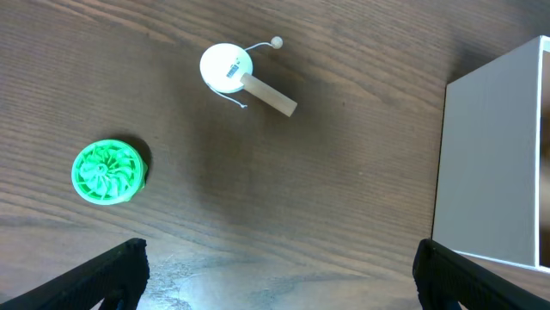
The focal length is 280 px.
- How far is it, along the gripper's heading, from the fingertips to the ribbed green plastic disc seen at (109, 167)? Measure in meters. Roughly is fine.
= 0.12
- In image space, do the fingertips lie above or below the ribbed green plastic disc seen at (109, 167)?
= below
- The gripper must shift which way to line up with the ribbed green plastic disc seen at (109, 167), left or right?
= left
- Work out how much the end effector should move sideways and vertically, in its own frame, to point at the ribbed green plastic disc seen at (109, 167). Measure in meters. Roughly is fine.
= left by 0.13; down by 0.03
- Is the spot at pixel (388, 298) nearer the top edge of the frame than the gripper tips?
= no
